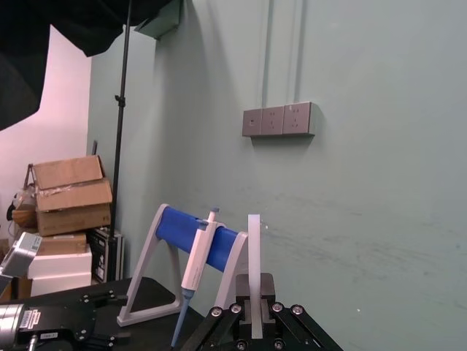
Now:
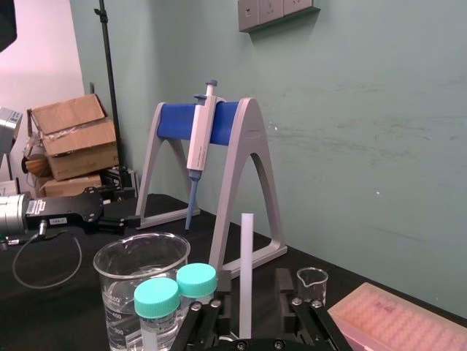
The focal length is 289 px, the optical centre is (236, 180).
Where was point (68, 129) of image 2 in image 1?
[65, 186]
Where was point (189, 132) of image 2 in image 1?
[187, 247]
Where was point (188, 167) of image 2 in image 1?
[183, 284]
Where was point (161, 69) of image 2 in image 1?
[165, 147]
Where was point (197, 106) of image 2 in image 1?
[198, 230]
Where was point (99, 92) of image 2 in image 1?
[101, 151]
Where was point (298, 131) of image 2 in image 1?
[287, 234]
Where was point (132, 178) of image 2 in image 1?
[118, 242]
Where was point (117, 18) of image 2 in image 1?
[132, 93]
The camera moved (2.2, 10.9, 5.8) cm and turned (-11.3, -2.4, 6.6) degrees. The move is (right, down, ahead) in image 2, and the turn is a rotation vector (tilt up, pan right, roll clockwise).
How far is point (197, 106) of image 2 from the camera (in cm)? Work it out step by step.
In image 1: (198, 230)
Lens distortion: small
Corrected for the turn = (198, 230) rotated by (11.3, 2.4, -6.6) degrees = (213, 176)
Shift in y = 176 - 106 = 70 px
Pixels from centre = 176 - 180 = -4 px
Depth = (focal length × move down - pixels from centre × move ahead) / shift = (289 × 10.9 - (-4) × 5.8) / 70 = (3150.1 - (-23.2)) / 70 = 3173.3 / 70 = 45.3 cm
